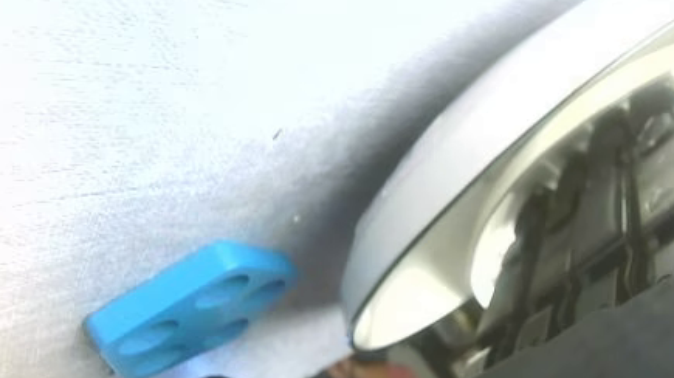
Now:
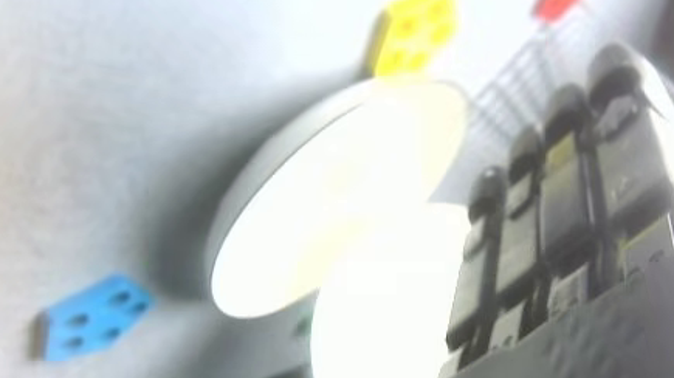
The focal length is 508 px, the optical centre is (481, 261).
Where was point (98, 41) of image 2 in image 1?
out of view
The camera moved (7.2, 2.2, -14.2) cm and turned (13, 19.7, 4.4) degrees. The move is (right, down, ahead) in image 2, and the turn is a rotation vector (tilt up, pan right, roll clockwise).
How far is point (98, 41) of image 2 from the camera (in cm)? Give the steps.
In image 1: out of view, so can't triangulate
Depth by eye: about 14.4 cm
